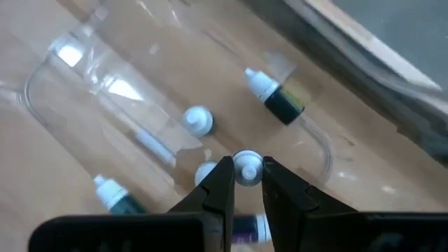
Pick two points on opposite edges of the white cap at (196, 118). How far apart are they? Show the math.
Actual size ≈ 1.9 cm
Endpoints: (187, 109), (209, 131)
Size in pixels = √((209 − 187)² + (131 − 109)²) = 31 px
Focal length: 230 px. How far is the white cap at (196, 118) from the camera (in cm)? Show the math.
Distance from the camera = focal length × actual size / size in pixels = 230 × 1.9 / 31 = 14.1 cm
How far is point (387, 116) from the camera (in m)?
0.165
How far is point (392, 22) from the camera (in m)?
0.171
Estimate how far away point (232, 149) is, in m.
0.170
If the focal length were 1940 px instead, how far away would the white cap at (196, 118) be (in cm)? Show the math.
Distance from the camera = focal length × actual size / size in pixels = 1940 × 1.9 / 31 = 118.9 cm
